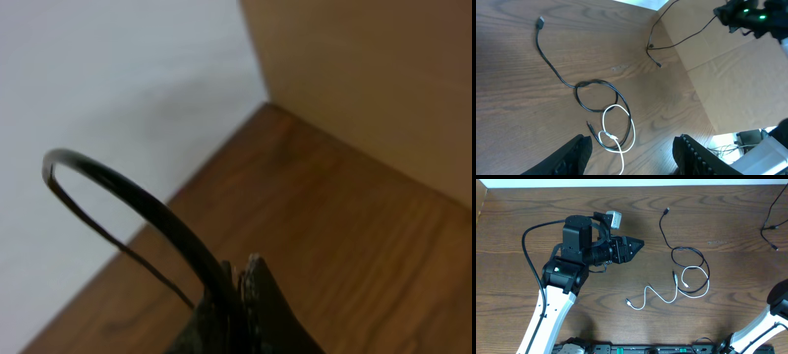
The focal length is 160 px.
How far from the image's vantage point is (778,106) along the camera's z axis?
69.7 cm

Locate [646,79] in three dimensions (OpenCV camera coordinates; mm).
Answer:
(53, -36, 645)

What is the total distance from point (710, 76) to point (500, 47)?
87.6 centimetres

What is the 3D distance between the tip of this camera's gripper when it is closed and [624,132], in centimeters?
39.4

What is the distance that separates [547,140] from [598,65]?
10.18 inches

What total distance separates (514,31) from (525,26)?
0.099 ft

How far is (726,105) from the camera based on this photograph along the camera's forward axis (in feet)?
2.753

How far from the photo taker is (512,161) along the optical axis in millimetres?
285

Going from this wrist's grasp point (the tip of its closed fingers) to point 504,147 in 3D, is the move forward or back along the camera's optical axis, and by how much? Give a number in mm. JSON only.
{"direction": "forward", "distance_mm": 189}

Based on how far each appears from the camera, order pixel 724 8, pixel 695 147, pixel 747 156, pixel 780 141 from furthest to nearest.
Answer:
pixel 724 8
pixel 747 156
pixel 780 141
pixel 695 147

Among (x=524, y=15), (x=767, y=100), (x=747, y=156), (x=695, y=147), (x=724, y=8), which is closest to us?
(x=695, y=147)

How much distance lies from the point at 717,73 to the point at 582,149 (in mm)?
896

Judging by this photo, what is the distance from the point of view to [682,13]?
34.22 inches

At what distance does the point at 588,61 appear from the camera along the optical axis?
48.1 cm

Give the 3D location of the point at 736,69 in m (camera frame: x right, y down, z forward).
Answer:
(0.507, -0.089, 0.770)

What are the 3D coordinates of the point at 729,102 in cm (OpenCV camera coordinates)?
(50.4, 7.7, 82.5)

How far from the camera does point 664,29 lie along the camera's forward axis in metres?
0.926

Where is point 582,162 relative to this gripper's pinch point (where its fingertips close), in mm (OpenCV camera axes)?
(-21, -1, -27)

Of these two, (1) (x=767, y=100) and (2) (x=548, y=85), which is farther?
(1) (x=767, y=100)

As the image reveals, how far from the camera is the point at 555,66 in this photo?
1.327 ft

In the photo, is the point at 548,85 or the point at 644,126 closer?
the point at 548,85

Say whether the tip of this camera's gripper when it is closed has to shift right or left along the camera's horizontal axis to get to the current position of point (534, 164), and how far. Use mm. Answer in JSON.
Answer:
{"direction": "left", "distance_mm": 191}

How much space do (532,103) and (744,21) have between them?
598 mm

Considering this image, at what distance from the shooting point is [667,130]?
0.619 metres

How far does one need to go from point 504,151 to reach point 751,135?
13.466 ft

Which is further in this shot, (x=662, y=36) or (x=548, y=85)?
(x=662, y=36)

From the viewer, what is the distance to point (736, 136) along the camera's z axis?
3278 millimetres
